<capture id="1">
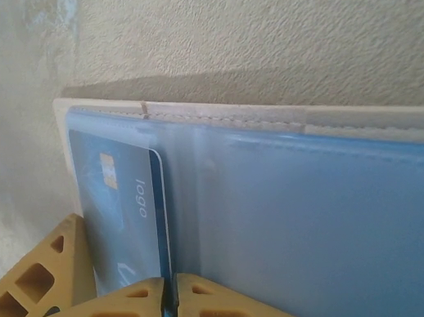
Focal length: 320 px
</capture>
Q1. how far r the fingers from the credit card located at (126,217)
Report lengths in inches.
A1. 1.1 inches.

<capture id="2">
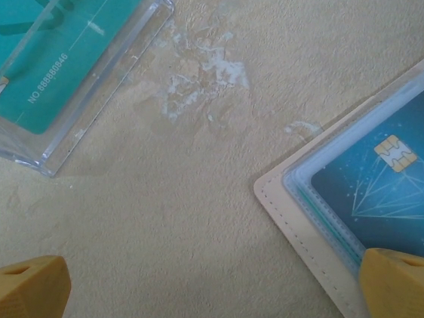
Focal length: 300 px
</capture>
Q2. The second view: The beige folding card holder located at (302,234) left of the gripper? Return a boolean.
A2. False

